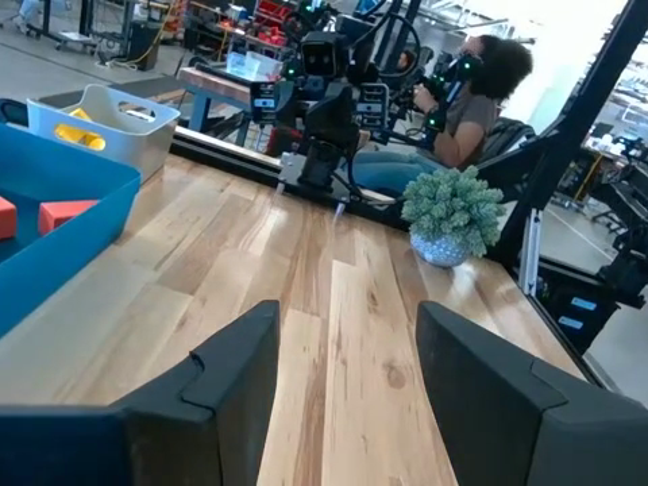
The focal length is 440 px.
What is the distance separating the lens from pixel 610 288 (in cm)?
80.3

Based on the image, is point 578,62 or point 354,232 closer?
point 354,232

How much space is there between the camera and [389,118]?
577 mm

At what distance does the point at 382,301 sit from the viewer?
514 mm

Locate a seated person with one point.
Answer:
[475, 100]

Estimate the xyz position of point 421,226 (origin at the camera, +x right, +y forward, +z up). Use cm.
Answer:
(14.0, 63.3, 2.4)

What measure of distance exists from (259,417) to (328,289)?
415mm

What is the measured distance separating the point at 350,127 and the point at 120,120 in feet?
1.15

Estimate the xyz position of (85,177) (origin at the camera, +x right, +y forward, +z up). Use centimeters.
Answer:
(-24.8, 44.8, 6.8)

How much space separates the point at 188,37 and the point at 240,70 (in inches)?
74.88

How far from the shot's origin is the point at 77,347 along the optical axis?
30.3 centimetres

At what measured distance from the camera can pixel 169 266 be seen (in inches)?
16.96

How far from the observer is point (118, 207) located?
0.41 m

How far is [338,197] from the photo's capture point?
2.435 feet

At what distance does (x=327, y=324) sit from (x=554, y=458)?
382 mm

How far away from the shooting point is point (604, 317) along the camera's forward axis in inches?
32.12

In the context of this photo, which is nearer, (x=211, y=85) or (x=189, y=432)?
(x=189, y=432)

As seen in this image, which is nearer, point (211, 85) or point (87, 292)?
point (87, 292)
